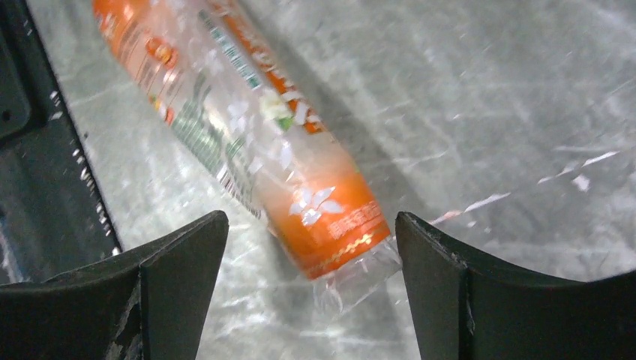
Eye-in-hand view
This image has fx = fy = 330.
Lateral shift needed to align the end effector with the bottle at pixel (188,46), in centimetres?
Left by 5.5 cm.
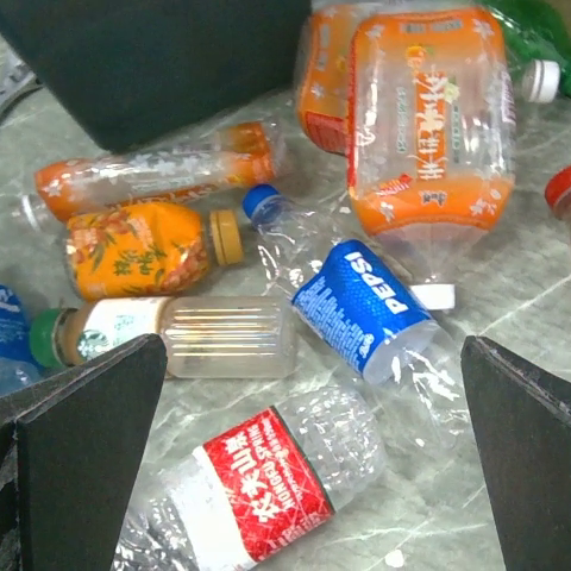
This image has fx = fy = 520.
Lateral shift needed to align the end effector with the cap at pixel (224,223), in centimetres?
Left by 7.1 cm.
